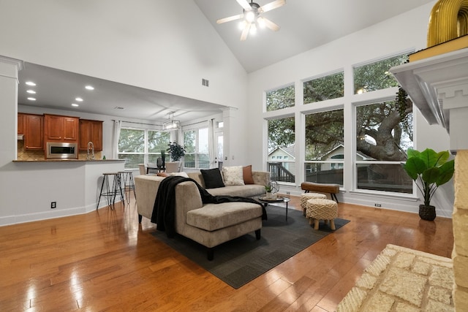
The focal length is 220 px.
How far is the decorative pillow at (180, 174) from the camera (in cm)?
387.5
